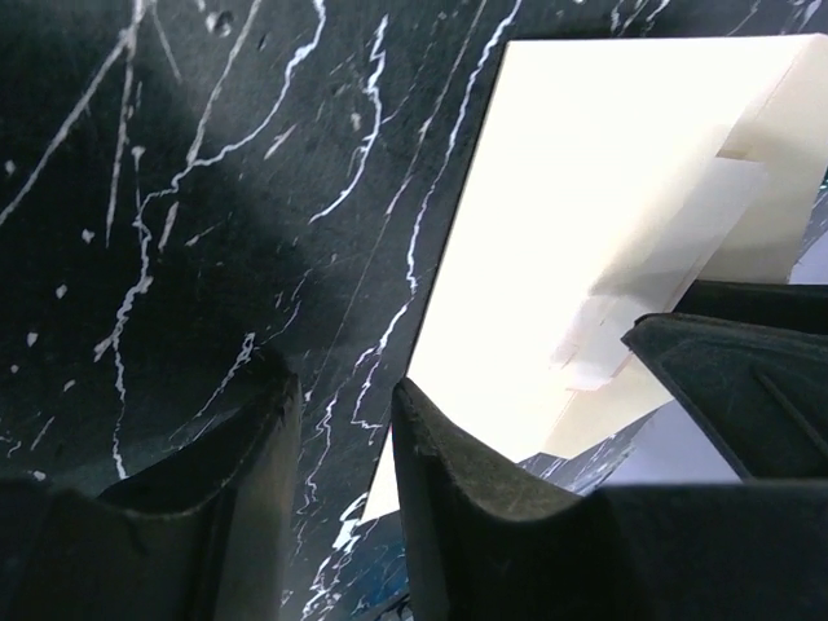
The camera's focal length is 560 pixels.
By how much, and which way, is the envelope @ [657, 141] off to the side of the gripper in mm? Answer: 94 millimetres to the right.
